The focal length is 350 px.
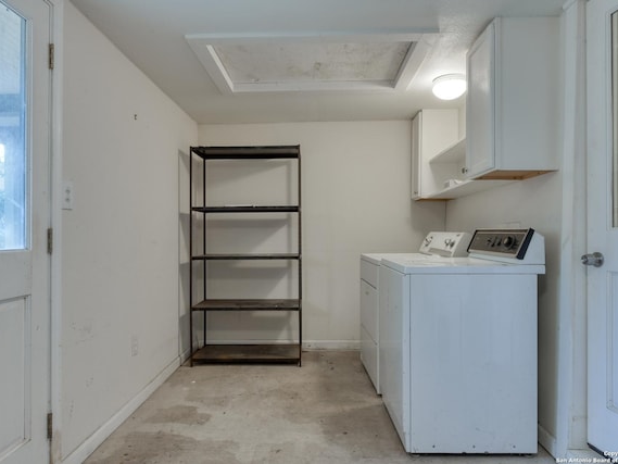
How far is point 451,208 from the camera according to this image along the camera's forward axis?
303 centimetres

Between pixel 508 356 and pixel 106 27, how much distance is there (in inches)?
97.2

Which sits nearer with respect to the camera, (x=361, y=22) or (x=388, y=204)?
(x=361, y=22)

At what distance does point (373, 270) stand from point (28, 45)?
6.70 feet

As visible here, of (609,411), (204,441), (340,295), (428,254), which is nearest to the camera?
(609,411)

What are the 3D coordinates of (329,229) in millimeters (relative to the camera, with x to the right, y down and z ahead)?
(185, -19, 3155)

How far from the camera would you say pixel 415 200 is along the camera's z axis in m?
3.12

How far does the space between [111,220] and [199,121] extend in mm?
1553

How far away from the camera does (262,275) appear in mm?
3125

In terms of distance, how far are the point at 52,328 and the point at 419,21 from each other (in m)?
2.12

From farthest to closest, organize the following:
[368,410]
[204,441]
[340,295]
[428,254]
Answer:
[340,295] → [428,254] → [368,410] → [204,441]

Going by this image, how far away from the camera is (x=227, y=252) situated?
3.15 metres

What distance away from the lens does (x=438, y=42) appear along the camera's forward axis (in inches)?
72.5

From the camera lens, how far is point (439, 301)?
5.36 ft

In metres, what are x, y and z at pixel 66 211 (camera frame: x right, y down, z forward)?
(-1.05, -0.09, 1.49)

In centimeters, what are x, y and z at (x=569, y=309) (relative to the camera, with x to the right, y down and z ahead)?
(116, 34, 157)

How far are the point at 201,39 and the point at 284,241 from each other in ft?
5.83

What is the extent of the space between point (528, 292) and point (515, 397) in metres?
0.48

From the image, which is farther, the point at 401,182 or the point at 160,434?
the point at 401,182

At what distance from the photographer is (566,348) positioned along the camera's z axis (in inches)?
62.2

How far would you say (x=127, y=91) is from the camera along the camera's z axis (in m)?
1.97

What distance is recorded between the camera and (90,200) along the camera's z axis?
1.65 metres
